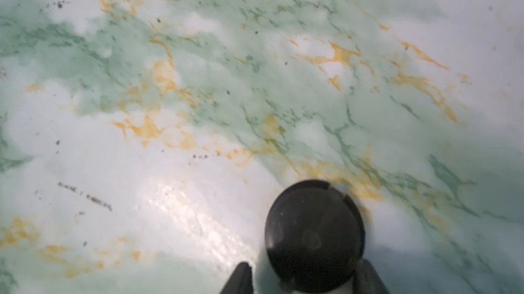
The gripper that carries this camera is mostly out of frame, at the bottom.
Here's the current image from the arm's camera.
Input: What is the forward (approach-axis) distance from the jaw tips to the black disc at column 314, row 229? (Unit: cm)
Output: 0.7 cm
